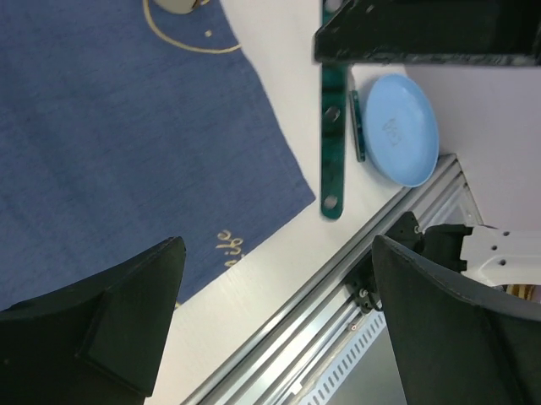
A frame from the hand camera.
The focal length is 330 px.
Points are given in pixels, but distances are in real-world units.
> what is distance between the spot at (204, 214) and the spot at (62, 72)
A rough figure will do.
20 cm
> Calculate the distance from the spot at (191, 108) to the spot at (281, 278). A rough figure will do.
24 cm
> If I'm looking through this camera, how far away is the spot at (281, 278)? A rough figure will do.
43 cm
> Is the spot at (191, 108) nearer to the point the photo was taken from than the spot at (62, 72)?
Nope
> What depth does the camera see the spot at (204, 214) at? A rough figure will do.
38 cm
